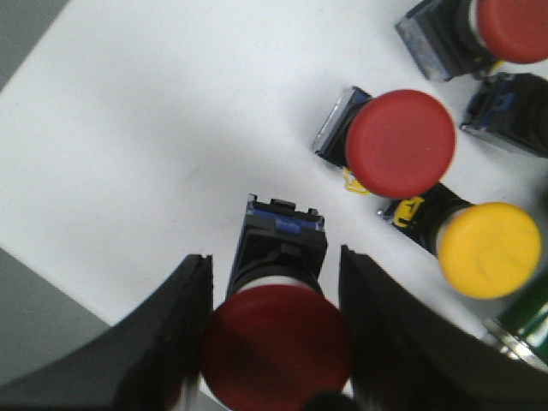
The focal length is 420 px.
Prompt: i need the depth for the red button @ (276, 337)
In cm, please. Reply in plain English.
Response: The depth of the red button @ (276, 337) is 10 cm.

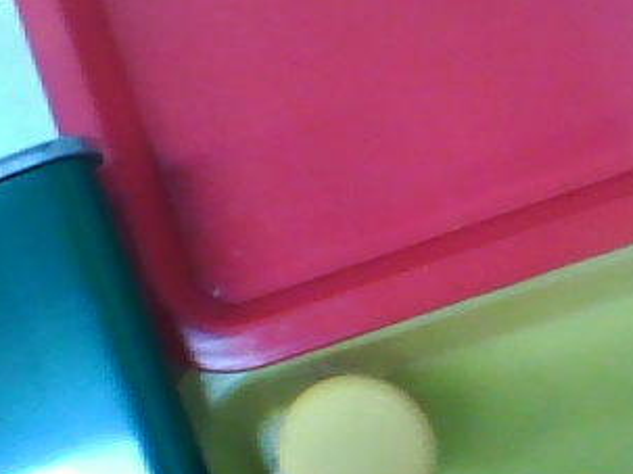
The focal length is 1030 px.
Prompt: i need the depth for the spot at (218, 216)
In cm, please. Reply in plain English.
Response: The depth of the spot at (218, 216) is 33 cm.

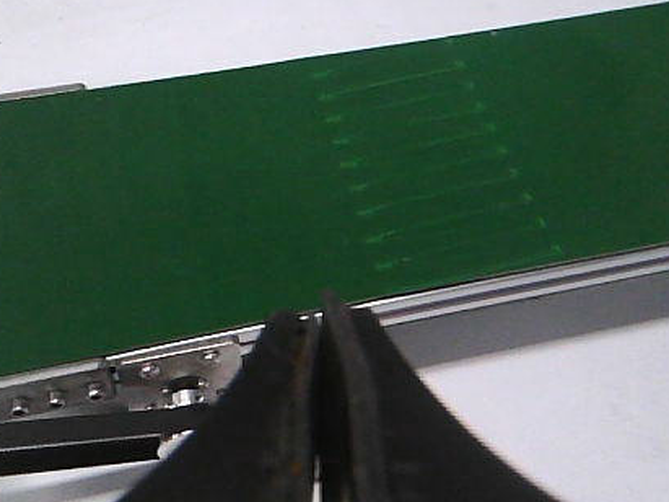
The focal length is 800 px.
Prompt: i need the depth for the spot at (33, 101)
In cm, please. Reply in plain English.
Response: The depth of the spot at (33, 101) is 39 cm.

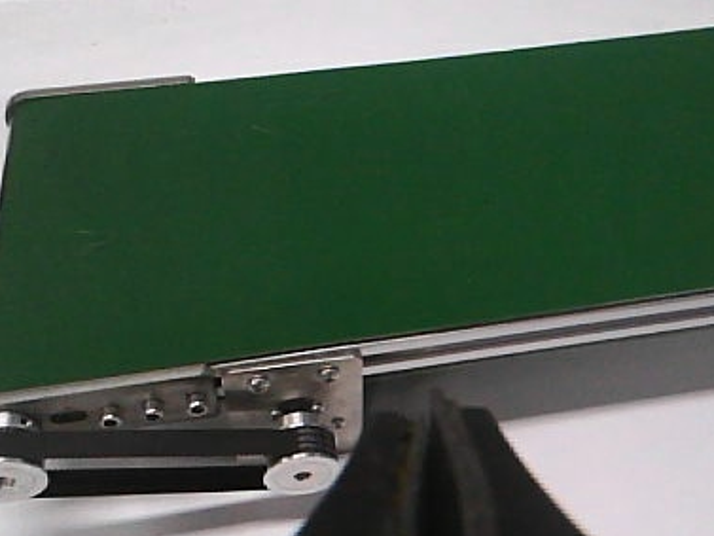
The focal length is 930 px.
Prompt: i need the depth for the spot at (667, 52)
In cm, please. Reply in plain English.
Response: The depth of the spot at (667, 52) is 42 cm.

